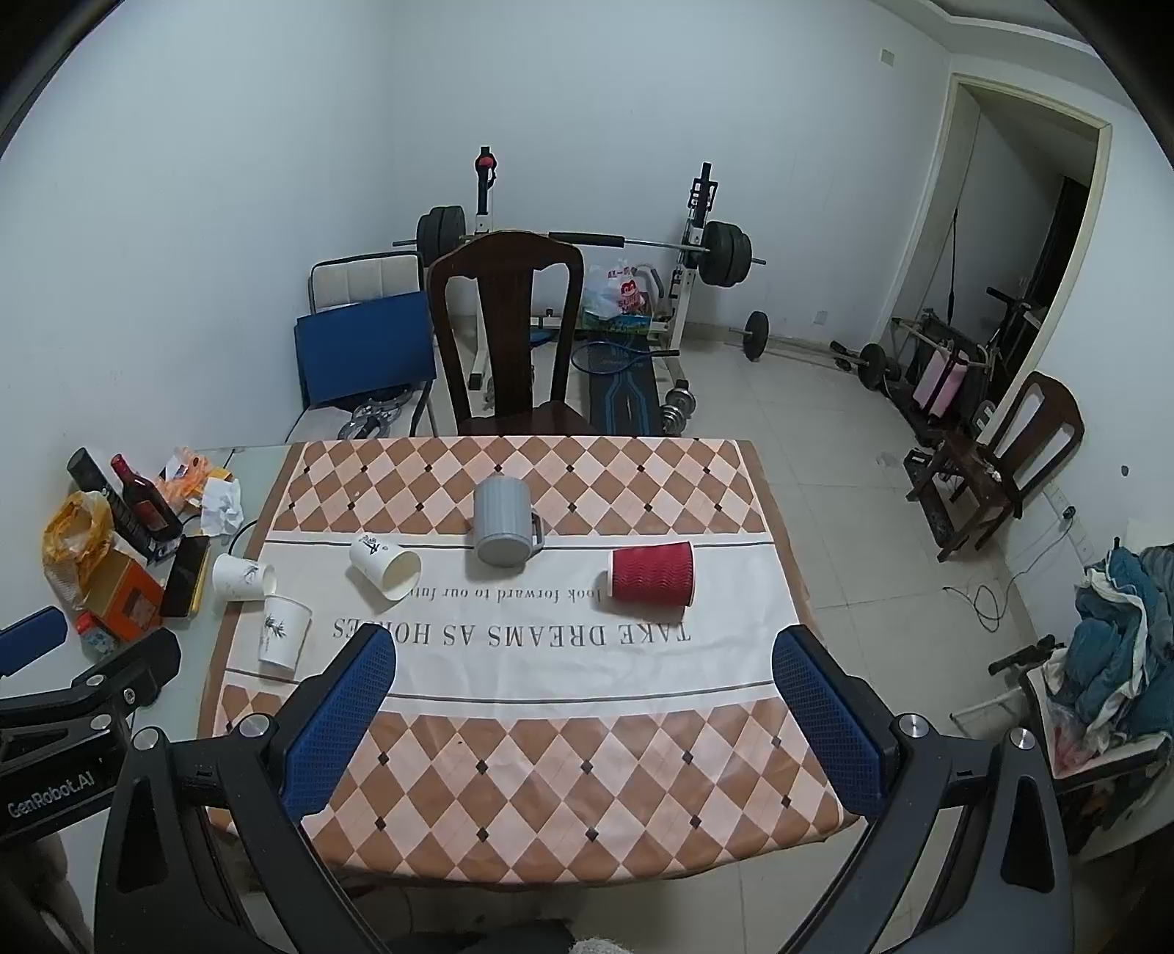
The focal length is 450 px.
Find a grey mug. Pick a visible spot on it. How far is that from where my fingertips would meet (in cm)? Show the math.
Where the fingertips would meet: pixel (589, 623), depth ≈ 12.9 cm
Grey mug: pixel (504, 523), depth ≈ 58.4 cm
Ahead = object depth − fingertip depth = 58.4 − 12.9 = 45.5 cm
Right of the fingertips ≈ -10.7 cm
Down from the fingertips ≈ -0.4 cm
Total distance = √(ahead² + right² + down²) = √(45.5² + (-10.7)² + (-0.4)²) = 46.7 cm
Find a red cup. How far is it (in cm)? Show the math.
Position in the image: (651, 577)
Edge pixels: (609, 576), (693, 576)
Size in pixels = 693 − 609 = 84 px
True size ≈ 10.7 cm
Distance = focal length × true size ÷ size in pixels = 450 × 10.7 ÷ 84 = 57.3 cm
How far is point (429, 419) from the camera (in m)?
1.420
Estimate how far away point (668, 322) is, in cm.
223.3
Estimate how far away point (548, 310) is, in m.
2.381
